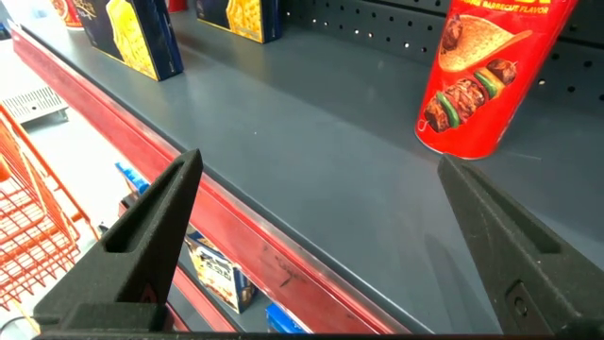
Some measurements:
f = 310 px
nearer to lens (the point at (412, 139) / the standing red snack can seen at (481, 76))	The standing red snack can seen at (481, 76)
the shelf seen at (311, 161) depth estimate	265 millimetres
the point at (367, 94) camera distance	344 millimetres
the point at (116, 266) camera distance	71 millimetres
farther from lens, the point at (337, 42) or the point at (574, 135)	The point at (337, 42)
